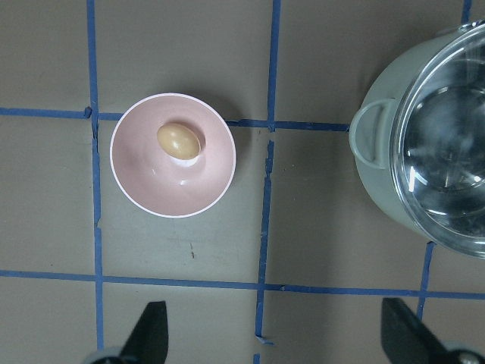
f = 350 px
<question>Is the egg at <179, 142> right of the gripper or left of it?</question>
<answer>left</answer>
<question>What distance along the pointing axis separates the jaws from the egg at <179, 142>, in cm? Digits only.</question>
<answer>29.3</answer>
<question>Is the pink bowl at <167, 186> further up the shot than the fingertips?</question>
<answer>yes</answer>
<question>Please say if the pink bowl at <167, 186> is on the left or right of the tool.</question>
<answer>left</answer>
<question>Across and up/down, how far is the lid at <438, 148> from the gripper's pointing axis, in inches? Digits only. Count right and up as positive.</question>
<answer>[8.9, 2.8]</answer>
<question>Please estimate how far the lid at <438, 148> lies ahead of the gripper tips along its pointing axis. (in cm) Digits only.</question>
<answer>27.9</answer>
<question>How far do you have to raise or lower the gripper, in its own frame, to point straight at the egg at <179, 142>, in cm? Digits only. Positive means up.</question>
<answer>7.9</answer>
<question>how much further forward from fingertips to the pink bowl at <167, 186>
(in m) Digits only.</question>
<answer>0.320</answer>
